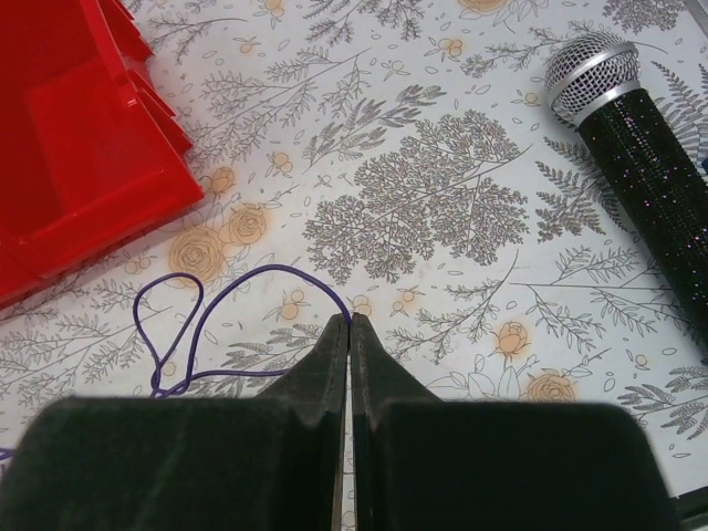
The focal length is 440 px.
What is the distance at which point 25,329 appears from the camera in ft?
0.996

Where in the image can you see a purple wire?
(278, 268)

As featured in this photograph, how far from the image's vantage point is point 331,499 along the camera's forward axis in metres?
0.066

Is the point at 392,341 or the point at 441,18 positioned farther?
the point at 441,18

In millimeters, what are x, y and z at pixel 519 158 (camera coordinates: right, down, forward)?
(108, -73, 283)

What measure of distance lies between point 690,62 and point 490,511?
0.363 metres

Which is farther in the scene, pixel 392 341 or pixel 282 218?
pixel 282 218

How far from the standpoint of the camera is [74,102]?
1.088ft

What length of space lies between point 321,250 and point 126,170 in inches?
6.24

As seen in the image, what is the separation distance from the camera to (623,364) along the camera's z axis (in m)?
0.252

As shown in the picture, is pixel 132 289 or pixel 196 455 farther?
pixel 132 289

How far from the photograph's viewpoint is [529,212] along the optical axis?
0.904 ft

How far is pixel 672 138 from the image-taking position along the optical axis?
23.6 centimetres

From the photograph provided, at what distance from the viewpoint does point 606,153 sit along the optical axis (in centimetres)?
25.0

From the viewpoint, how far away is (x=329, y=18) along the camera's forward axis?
0.322m

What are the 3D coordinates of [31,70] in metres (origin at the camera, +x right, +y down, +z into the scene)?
(-0.244, -0.151, 0.324)

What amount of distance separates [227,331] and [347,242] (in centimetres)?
9.8

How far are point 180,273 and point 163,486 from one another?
0.287 meters
